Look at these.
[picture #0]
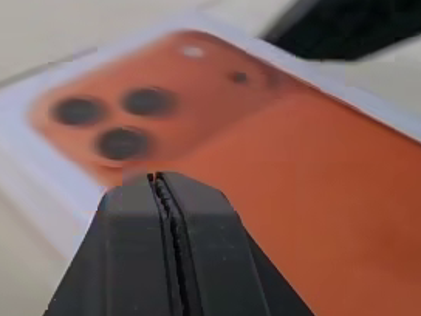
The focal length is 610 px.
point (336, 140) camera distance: 17 cm
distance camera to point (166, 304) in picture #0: 6 cm
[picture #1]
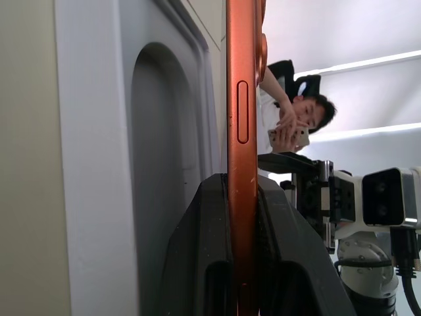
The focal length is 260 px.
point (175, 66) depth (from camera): 14 cm
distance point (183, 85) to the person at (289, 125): 90 cm
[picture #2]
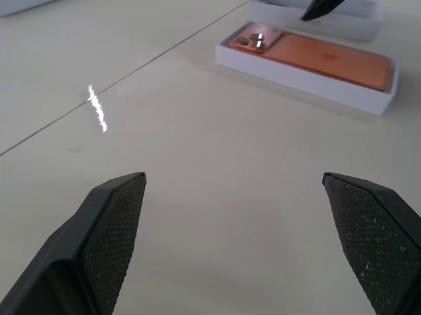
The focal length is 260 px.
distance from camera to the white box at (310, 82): 25 cm
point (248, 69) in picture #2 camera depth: 28 cm
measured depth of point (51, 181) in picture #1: 8 cm
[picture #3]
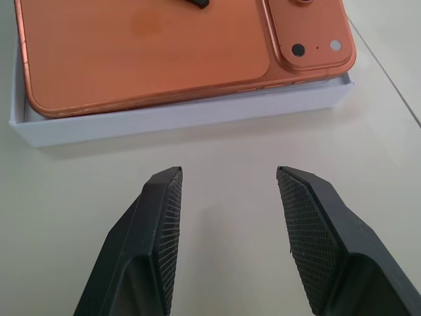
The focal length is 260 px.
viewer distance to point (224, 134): 16 cm
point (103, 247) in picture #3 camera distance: 6 cm
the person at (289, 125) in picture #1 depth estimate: 99 cm
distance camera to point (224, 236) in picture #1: 6 cm
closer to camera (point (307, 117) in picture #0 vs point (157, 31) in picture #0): point (307, 117) in picture #0
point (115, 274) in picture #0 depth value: 7 cm
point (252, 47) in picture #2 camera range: 27 cm
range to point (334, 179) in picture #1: 21 cm
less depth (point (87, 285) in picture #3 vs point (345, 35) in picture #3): point (87, 285) in picture #3
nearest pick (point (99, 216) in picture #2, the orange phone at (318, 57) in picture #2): point (99, 216) in picture #2
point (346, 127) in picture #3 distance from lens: 18 cm
